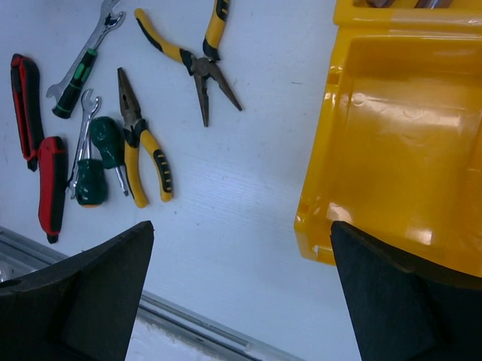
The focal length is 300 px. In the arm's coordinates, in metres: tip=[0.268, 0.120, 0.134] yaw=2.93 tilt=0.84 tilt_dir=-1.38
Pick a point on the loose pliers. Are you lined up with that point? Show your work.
Loose pliers: at (132, 167)
Going straight down, the gripper lands at: (303, 194)
Gap right in the image ≈ -0.198 m
Gap up in the image ≈ 0.025 m
Image right, in the arm's axes = (cos(yaw), sin(yaw)) = (cos(2.93), sin(2.93)) = (-0.978, 0.210)
Image up, in the arm's axes = (-sin(yaw), cos(yaw)) = (-0.210, -0.978)
Move = gap right × image right + gap up × image up = -0.198 × (-0.978, 0.210) + 0.025 × (-0.210, -0.978) = (0.188, -0.066) m
New position = tip + move = (0.268, 0.120) + (0.188, -0.066) = (0.456, 0.054) m
Distance to move = √(0.188² + (-0.066)²) = 0.199 m
Lined up (within 0.02 m)? 0.199 ≥ 0.02, so no
